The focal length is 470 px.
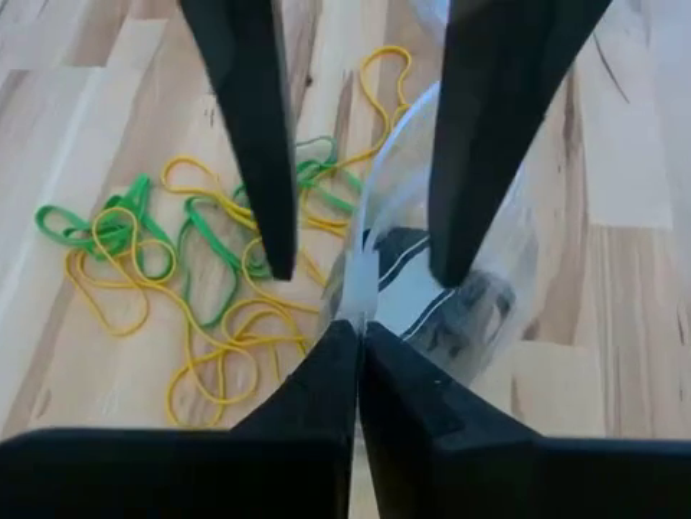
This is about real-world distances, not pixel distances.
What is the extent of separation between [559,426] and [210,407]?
180 millimetres

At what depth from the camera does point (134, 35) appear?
14.56 inches

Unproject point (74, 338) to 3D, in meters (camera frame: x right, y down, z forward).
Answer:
(-0.166, 0.048, 0.271)

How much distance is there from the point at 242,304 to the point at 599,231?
0.687ft

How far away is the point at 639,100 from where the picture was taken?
0.307 m

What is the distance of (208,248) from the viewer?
0.288 m

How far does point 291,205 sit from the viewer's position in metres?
0.084

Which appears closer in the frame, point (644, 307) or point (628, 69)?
point (644, 307)

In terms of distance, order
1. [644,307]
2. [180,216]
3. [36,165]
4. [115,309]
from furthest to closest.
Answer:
[36,165] > [180,216] > [115,309] > [644,307]

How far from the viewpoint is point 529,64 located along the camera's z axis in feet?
0.245

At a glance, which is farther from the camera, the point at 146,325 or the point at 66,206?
the point at 66,206

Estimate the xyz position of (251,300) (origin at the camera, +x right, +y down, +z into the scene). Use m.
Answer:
(-0.056, 0.024, 0.272)

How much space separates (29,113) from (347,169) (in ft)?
0.848

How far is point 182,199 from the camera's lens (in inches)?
11.99

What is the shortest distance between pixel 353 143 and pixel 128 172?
15.8cm

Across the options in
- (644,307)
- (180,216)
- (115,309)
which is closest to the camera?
(644,307)

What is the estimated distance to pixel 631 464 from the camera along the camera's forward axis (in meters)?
0.035

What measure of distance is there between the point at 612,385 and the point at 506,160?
208 millimetres

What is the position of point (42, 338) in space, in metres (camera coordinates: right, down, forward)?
(-0.187, 0.048, 0.272)

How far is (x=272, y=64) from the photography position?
73 mm

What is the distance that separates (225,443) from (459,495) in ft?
0.105

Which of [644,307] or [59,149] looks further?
[59,149]

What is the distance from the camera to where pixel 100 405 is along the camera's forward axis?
25.4 cm
